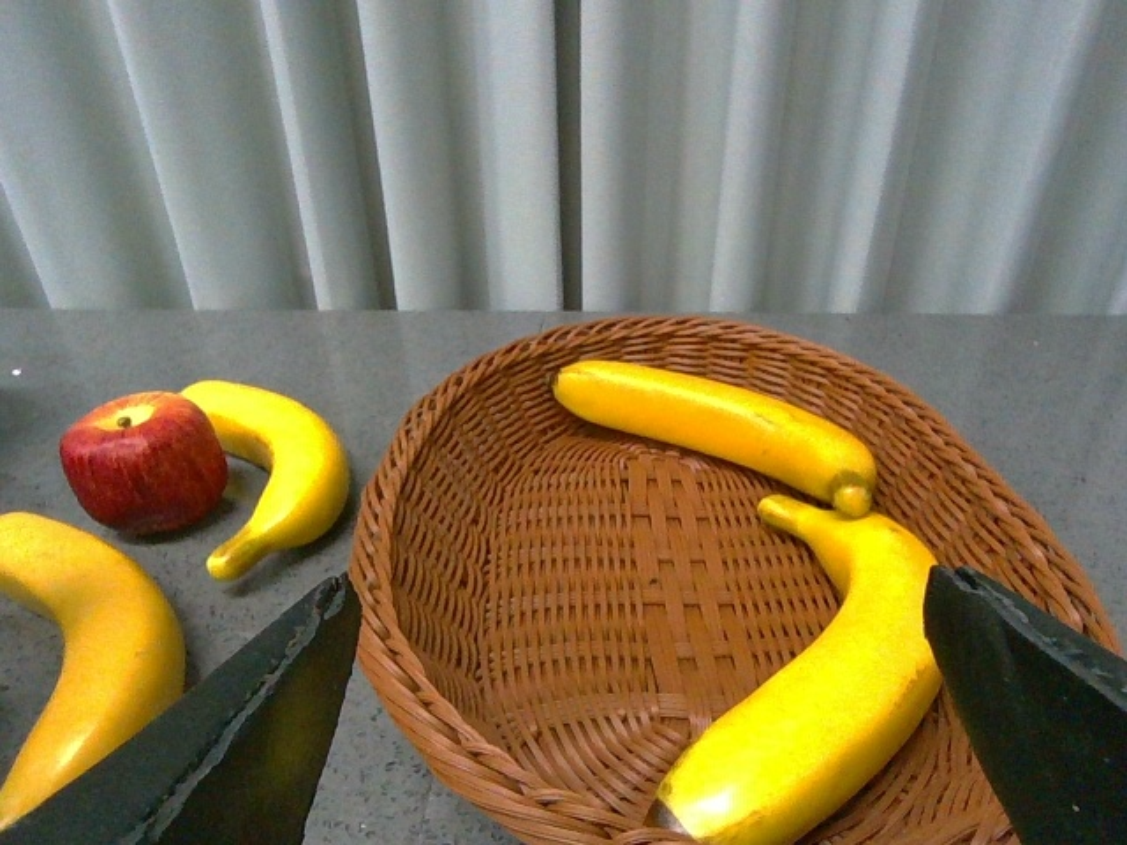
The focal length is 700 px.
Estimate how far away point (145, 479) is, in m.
0.333
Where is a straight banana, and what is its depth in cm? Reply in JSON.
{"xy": [714, 425], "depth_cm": 37.3}
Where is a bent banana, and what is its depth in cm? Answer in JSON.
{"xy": [828, 696], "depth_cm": 21.2}
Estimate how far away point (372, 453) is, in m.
0.429
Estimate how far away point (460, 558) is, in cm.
31.0
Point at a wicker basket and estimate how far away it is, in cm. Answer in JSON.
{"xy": [513, 583], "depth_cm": 31.0}
